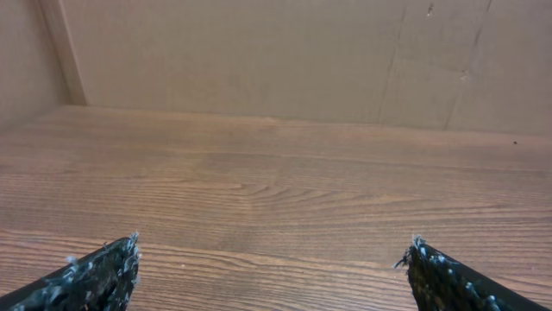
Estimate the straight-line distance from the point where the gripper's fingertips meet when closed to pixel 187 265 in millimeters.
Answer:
225

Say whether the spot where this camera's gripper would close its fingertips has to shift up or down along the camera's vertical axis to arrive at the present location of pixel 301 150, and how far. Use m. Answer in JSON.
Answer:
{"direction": "up", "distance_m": 0.043}

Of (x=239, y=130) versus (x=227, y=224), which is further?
(x=239, y=130)

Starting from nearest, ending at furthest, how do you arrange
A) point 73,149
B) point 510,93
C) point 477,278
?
point 477,278 < point 73,149 < point 510,93

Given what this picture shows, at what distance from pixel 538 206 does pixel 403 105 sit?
0.288m

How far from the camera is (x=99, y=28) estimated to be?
57.3cm

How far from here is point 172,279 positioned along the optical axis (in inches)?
10.70

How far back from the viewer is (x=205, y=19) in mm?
546

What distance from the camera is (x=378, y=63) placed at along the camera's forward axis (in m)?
0.556

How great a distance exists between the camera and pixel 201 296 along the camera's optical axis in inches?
10.15

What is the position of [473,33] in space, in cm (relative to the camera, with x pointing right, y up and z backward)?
(36.5, 22.8, -51.5)

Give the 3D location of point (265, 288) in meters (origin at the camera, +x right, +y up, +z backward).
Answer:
(-0.011, -0.126, -0.268)

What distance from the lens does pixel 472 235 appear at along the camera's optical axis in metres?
0.334

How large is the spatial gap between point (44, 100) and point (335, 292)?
72.7cm

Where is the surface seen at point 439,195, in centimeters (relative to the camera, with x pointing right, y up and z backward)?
(23.3, -5.7, -39.9)

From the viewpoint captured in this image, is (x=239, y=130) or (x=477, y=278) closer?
(x=477, y=278)

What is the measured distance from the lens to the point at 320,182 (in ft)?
1.375

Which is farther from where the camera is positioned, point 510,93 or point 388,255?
point 510,93

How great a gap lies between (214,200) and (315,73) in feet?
1.132

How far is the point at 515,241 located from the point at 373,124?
335mm

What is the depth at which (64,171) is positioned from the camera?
1.386ft

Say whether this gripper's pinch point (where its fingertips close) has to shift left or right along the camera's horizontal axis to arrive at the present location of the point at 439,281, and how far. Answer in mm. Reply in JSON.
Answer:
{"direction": "right", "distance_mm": 47}

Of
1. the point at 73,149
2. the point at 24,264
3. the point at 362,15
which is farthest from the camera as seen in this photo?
the point at 362,15

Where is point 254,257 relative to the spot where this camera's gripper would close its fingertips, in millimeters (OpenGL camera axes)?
(-22, -74, -203)

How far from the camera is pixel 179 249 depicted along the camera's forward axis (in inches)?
11.96

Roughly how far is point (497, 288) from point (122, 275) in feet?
0.332

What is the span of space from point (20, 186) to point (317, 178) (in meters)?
0.423
